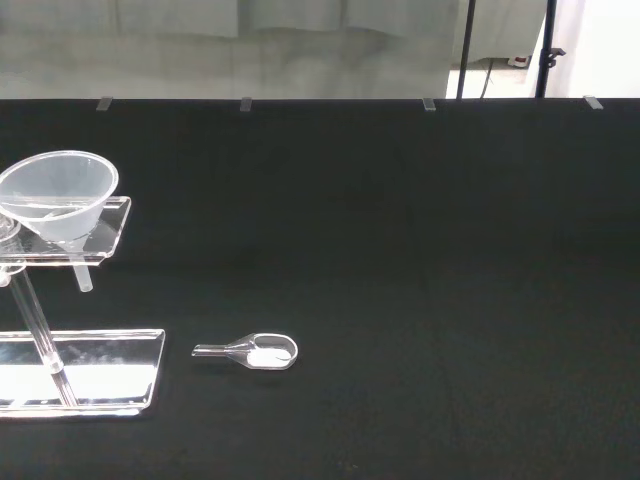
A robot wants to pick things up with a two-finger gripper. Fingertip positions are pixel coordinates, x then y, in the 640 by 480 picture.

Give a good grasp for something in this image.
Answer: [[219, 346], [304, 354]]

